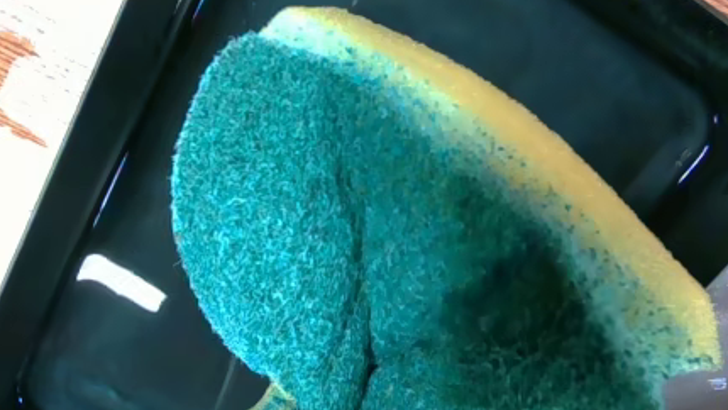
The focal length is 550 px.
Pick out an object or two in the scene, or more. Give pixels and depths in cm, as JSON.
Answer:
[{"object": "black tray", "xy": [149, 178], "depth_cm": 19.9}, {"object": "sponge", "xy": [435, 246], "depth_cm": 7.4}]

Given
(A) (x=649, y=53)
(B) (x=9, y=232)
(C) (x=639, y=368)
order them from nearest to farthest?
1. (C) (x=639, y=368)
2. (A) (x=649, y=53)
3. (B) (x=9, y=232)

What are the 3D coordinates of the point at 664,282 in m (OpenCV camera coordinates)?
(0.036, 0.009, 0.066)

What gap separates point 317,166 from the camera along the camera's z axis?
3.03 inches

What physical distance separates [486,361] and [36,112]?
0.626 ft

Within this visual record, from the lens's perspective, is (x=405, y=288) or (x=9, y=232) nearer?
(x=405, y=288)

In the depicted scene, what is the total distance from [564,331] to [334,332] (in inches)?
1.19

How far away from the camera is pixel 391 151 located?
0.247 ft

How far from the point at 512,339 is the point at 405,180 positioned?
0.025 m

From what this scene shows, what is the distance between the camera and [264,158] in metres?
0.079

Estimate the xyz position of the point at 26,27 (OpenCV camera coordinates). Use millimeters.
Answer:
(-116, -61, 188)

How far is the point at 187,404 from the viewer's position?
229 millimetres

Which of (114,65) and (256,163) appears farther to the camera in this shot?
(114,65)

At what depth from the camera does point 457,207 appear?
73 mm

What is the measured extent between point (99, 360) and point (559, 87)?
0.680 ft

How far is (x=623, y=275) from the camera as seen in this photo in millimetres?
66

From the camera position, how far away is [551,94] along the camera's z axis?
188 millimetres

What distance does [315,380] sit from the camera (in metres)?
0.075
